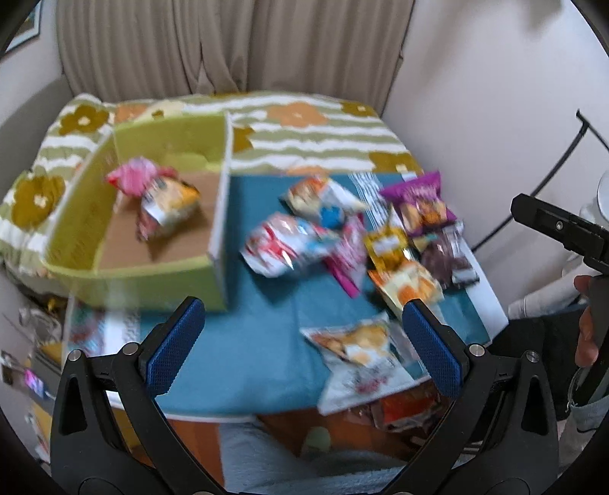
Prompt: Which has more distance from the camera: the spot at (388, 142) or the white chip bag at (358, 354)?
Response: spot at (388, 142)

Prompt: Could you estimate how far the orange bag at (407, 286) is from the camera? Answer in centimeters. No need to be exact. Just the number.
Response: 30

Prompt: Does this frame include the blue-clothed table? Answer yes or no.
Response: Yes

